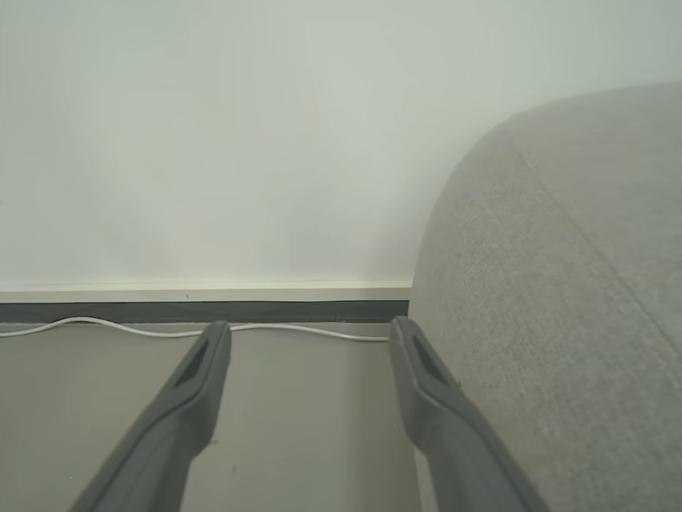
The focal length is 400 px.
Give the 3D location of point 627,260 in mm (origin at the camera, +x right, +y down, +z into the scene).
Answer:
(95, 2, 140)

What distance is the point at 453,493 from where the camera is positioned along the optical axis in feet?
0.219

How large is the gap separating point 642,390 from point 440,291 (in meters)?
0.147

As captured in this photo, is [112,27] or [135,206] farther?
[135,206]

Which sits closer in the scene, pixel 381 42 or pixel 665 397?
pixel 665 397

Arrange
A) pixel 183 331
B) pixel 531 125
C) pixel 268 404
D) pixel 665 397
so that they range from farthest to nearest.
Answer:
pixel 183 331, pixel 268 404, pixel 531 125, pixel 665 397

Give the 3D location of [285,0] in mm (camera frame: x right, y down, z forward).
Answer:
(-51, -227, 370)

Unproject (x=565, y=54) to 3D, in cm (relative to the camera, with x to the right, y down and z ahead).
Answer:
(20.5, -18.4, 39.7)

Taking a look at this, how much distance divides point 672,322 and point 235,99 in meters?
0.407

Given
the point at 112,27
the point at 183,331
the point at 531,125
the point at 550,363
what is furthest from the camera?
the point at 183,331

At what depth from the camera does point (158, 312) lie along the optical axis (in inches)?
23.37

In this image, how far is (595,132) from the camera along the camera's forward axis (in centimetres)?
21.1

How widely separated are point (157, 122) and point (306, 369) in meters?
0.352

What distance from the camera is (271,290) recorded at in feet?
1.867

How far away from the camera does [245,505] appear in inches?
14.95

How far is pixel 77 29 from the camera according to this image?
0.377 m

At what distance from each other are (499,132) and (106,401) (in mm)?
539

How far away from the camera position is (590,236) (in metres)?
0.158

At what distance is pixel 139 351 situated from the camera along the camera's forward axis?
1.827 ft

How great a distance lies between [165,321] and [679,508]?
0.624 meters

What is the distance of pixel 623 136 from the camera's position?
0.647 ft

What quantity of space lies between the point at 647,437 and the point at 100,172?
0.542m
